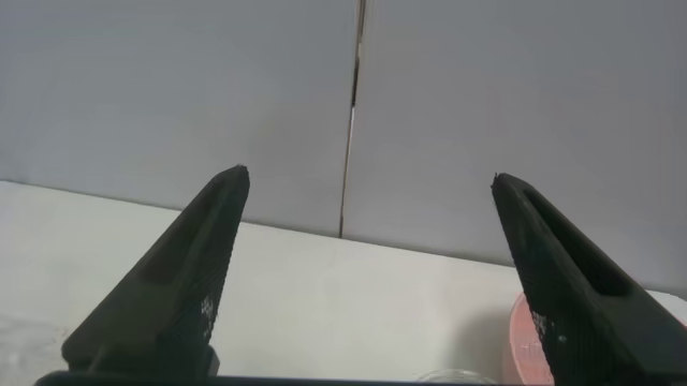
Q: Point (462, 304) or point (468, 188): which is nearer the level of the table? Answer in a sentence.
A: The one that's lower is point (462, 304).
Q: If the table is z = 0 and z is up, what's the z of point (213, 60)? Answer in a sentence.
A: Measured up from the table, point (213, 60) is at 192 mm.
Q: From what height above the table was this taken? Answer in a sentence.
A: The camera is 313 mm above the table.
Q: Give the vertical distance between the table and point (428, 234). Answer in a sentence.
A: Point (428, 234) is 26 mm above the table.
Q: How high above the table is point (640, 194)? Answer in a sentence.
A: Point (640, 194) is 122 mm above the table.
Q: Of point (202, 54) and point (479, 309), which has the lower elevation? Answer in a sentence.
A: The one that's lower is point (479, 309).
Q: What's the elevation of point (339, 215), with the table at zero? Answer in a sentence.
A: Point (339, 215) is 33 mm above the table.
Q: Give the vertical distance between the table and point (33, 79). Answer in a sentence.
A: Point (33, 79) is 154 mm above the table.
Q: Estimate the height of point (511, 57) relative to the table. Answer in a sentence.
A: Point (511, 57) is 223 mm above the table.
